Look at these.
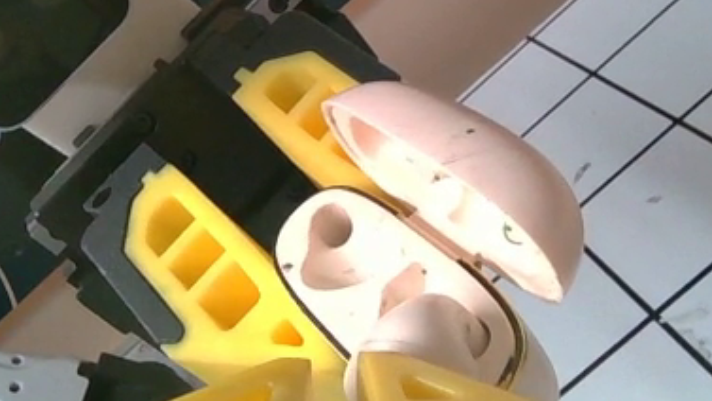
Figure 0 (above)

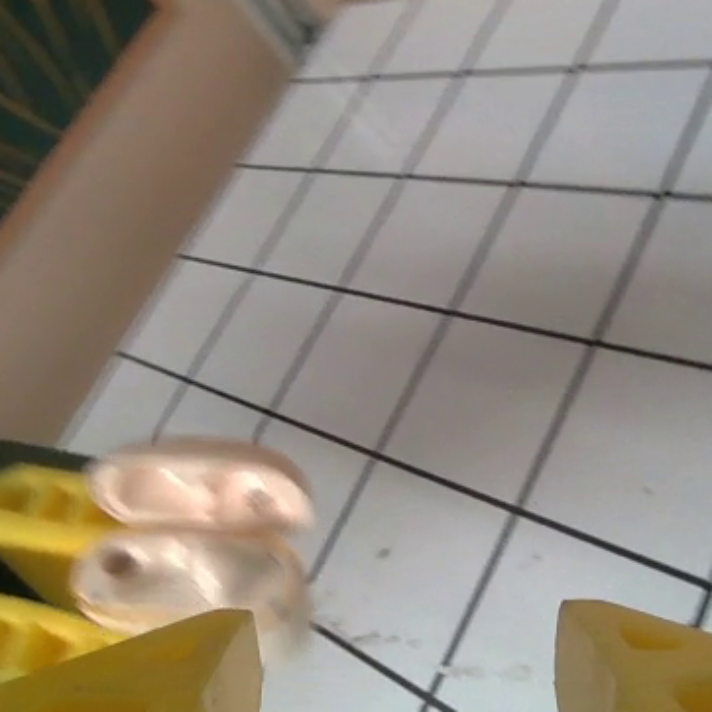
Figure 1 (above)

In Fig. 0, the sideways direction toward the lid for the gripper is right.
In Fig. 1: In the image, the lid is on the left.
